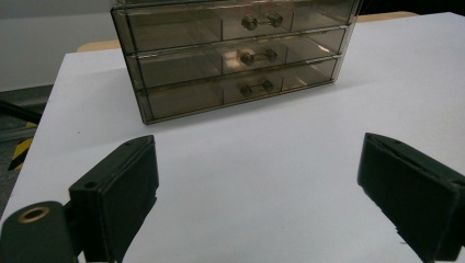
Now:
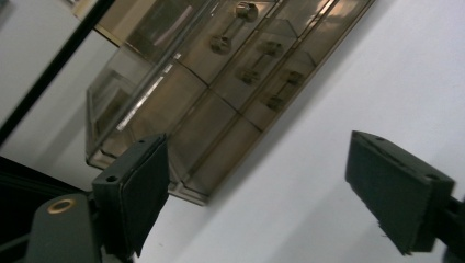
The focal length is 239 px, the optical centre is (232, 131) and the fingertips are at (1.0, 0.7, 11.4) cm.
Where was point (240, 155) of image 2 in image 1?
[198, 108]
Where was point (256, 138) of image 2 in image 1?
[215, 105]
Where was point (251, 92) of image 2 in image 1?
[238, 70]
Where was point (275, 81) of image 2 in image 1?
[254, 78]
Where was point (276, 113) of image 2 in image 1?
[242, 99]
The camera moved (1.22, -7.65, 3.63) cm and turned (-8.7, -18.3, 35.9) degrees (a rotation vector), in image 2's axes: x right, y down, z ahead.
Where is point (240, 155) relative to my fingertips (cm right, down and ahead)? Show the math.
Match in image 1: (198, 108)
Lens distortion: small
With the camera's turn undone = (198, 108) rotated by (8.7, 18.3, -35.9) degrees = (252, 74)
Disparity in y = 74 − 155 = -81 px
Pixels from centre = 74 − 131 = -57 px
Depth = (focal length × move down − pixels from centre × move ahead) ÷ disparity = (239 × (-7.65) − (-57) × 3.63) ÷ (-81) = (-1828.35 − (-206.91)) ÷ (-81) = -1621.44 ÷ (-81) = 20.0 cm
Right of the camera = (x − centre x) × depth ÷ focal length = (240 − 232) × 20.0 ÷ 239 = 0.7 cm
Down from the camera = (y − centre y) × depth ÷ focal length = (155 − 131) × 20.0 ÷ 239 = 2.0 cm
Offset = (right, down, depth) − fingertips = (0.7, 2.0, 20.0) − (1.0, 0.7, 11.4) = (-0.3, 1.3, 8.6) cm
Between the fingers? no
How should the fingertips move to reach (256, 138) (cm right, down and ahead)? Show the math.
Match in image 1: (215, 105)
Lens distortion: small
With the camera's turn undone = (215, 105) rotated by (8.7, 18.3, -35.9) degrees = (264, 61)
Disparity in y = 61 − 138 = -77 px
Pixels from centre = 61 − 131 = -70 px
Depth = (focal length × move down − pixels from centre × move ahead) ÷ disparity = (239 × (-7.65) − (-70) × 3.63) ÷ (-77) = (-1828.35 − (-254.1)) ÷ (-77) = -1574.25 ÷ (-77) = 20.4 cm
Right of the camera = (x − centre x) × depth ÷ focal length = (256 − 232) × 20.4 ÷ 239 = 2.0 cm
Down from the camera = (y − centre y) × depth ÷ focal length = (138 − 131) × 20.4 ÷ 239 = 0.6 cm
Offset = (right, down, depth) − fingertips = (2.0, 0.6, 20.4) − (1.0, 0.7, 11.4) = (1.0, -0.1, 9.0) cm
Between the fingers? no
